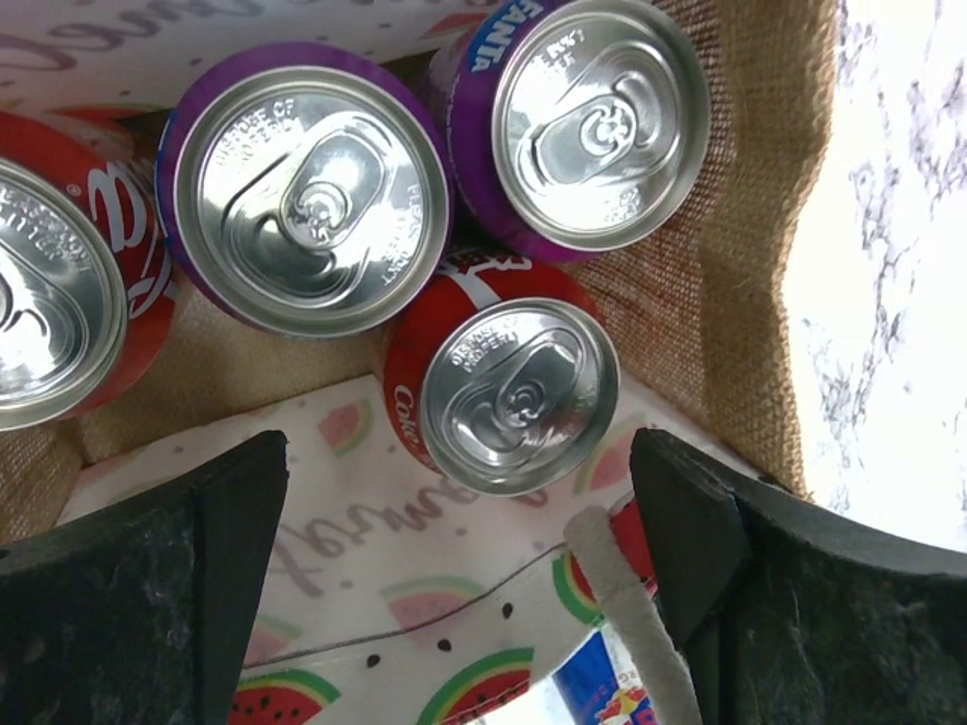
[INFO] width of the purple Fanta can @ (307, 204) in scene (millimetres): 57
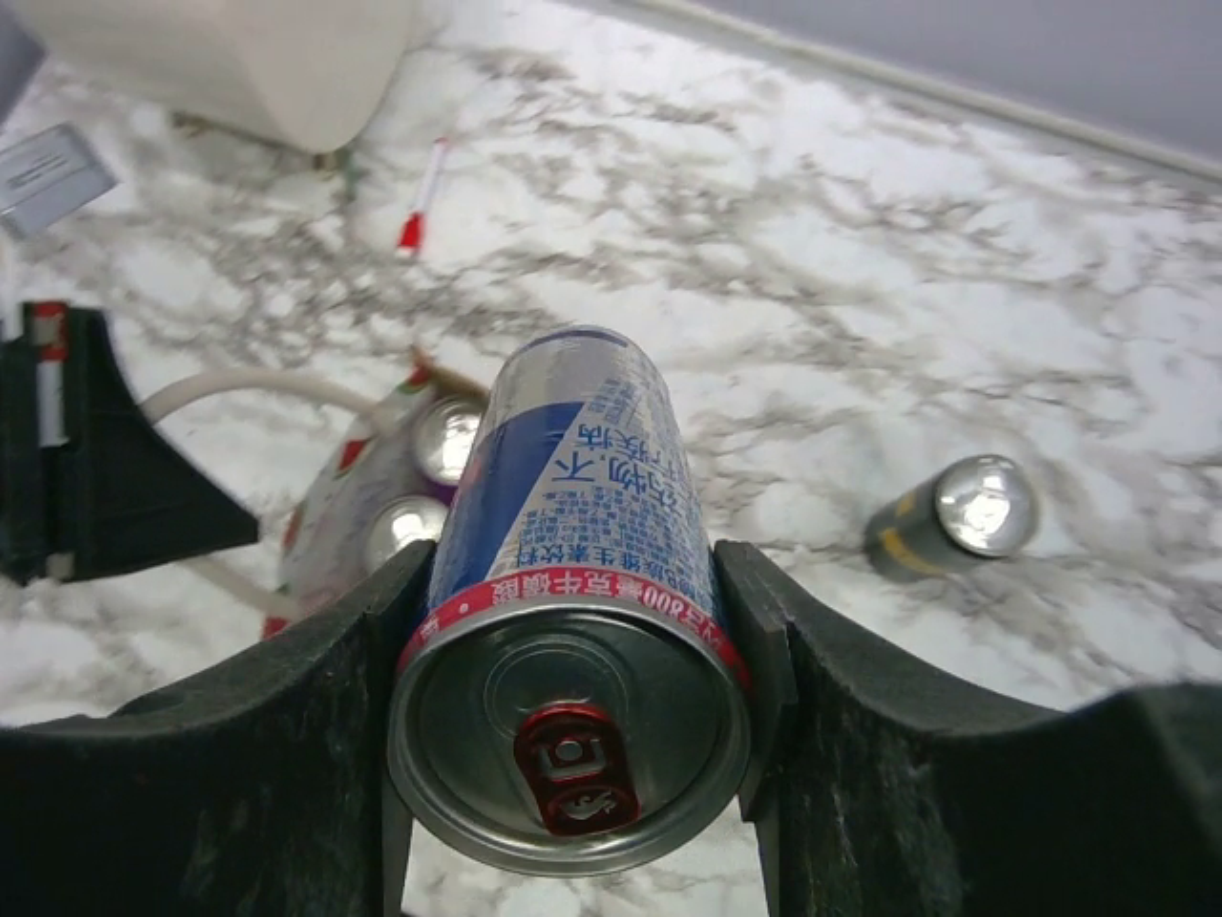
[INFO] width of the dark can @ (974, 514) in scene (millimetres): 50
